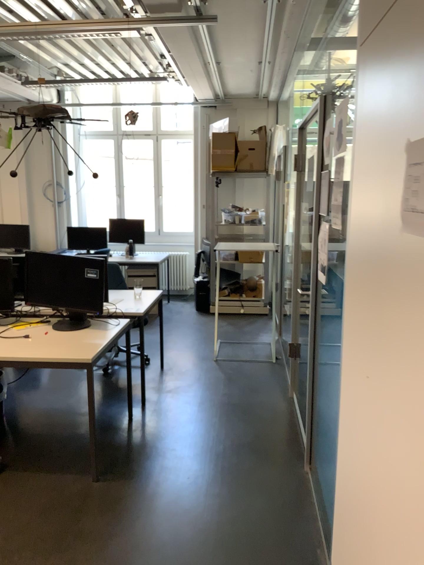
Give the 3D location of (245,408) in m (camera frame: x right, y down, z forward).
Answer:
(0.26, 0.99, 3.55)

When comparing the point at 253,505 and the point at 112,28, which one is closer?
the point at 253,505

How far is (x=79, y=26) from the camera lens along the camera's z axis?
11.3 feet

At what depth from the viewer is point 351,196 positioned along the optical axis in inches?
66.9

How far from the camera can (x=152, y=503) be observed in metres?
2.46

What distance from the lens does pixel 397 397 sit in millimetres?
1144

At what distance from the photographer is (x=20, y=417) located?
334 cm

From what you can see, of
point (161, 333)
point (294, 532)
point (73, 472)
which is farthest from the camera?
point (161, 333)

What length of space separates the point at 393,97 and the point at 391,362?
0.67 meters

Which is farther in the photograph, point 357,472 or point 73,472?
point 73,472

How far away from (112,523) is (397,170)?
6.85ft

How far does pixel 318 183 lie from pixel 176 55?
7.92 feet

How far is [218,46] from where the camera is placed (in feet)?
13.2

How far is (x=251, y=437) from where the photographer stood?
3.13 meters

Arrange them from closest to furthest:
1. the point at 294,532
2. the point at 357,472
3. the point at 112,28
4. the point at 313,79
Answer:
1. the point at 357,472
2. the point at 294,532
3. the point at 112,28
4. the point at 313,79

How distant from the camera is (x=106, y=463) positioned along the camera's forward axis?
2797mm

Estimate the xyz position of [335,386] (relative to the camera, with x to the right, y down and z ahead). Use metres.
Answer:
(0.57, 0.51, 2.17)

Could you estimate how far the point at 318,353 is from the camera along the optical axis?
2.53 metres

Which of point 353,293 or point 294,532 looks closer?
point 353,293

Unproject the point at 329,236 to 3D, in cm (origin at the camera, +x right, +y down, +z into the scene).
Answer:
(58, -20, 232)

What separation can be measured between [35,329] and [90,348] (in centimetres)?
59

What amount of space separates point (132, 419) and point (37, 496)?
2.99 ft

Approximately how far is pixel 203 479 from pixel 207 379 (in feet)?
4.73
